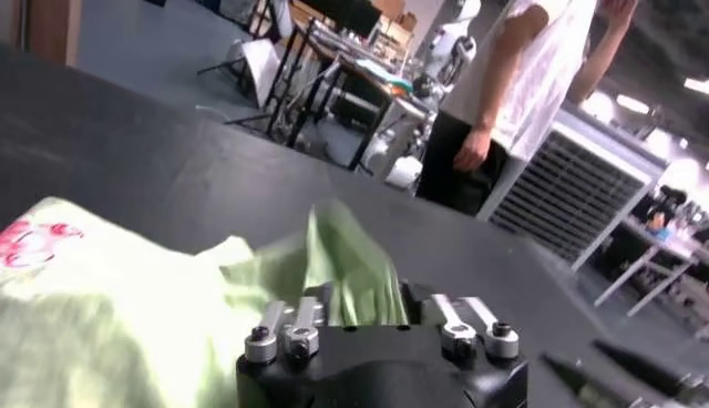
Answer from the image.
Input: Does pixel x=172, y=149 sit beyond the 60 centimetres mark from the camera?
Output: no
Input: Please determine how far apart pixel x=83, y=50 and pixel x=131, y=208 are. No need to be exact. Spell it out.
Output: two hundred seventy-six centimetres
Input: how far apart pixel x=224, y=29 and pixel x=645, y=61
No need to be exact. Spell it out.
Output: six hundred fifty-one centimetres
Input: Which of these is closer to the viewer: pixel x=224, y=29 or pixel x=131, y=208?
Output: pixel x=131, y=208
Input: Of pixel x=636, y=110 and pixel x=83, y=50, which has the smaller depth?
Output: pixel x=83, y=50
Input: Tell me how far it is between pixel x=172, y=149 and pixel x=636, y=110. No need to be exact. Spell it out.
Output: seven hundred forty-three centimetres
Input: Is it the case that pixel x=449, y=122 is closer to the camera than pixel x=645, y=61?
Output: yes
